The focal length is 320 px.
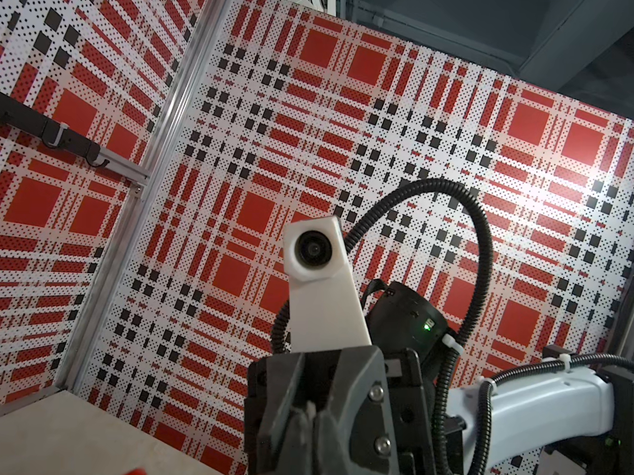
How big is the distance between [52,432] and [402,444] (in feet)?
2.14

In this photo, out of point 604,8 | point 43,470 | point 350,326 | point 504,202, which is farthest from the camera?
point 604,8

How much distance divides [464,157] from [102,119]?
704 millimetres

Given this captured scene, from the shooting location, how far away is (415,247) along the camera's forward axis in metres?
0.68

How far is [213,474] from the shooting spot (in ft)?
1.95

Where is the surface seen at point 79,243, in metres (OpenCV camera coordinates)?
(-0.469, 0.012, 0.628)

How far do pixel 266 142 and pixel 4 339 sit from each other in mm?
594

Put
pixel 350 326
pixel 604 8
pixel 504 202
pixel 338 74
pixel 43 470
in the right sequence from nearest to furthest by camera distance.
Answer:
1. pixel 350 326
2. pixel 43 470
3. pixel 504 202
4. pixel 338 74
5. pixel 604 8

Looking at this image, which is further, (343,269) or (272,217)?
(272,217)

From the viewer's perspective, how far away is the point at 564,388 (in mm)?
306

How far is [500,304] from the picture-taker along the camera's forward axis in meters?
0.66

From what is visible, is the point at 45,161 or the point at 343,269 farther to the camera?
the point at 45,161

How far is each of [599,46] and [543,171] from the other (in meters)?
2.24

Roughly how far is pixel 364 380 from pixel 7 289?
0.66 m

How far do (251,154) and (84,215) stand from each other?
348mm

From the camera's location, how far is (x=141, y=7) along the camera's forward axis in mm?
578

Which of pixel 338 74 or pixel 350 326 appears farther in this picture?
pixel 338 74

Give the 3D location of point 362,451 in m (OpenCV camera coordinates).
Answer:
(0.020, 0.090, 0.142)

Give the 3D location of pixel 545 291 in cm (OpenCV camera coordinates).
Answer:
(46.4, 10.5, 65.8)

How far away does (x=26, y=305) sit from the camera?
1.860 ft

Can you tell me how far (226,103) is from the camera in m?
0.74

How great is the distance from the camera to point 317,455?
74 millimetres

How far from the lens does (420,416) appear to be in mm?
173
